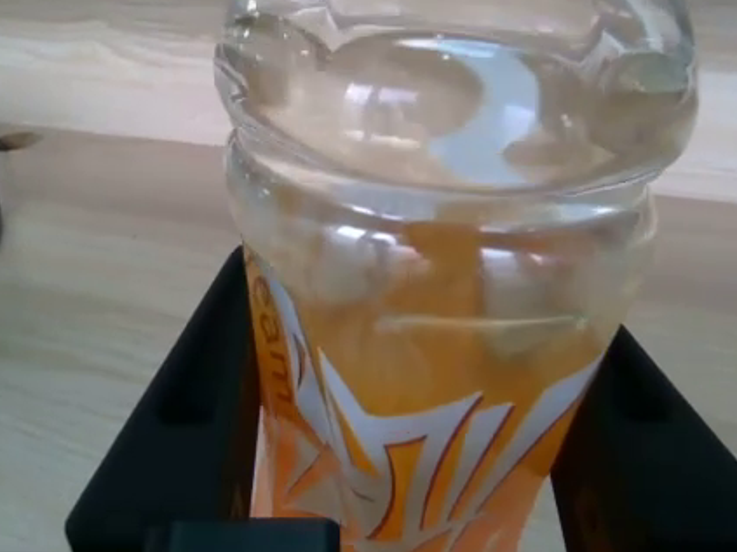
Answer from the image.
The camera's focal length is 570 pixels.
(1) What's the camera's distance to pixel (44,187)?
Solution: 0.441 metres
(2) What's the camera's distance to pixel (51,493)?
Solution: 0.212 metres
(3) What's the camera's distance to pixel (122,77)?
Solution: 0.493 metres
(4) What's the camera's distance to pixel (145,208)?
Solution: 0.404 metres
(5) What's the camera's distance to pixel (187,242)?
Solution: 0.363 metres
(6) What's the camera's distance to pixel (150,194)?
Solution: 0.423 metres
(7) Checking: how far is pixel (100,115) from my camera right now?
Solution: 0.523 metres
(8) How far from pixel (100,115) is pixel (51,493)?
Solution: 0.409 metres
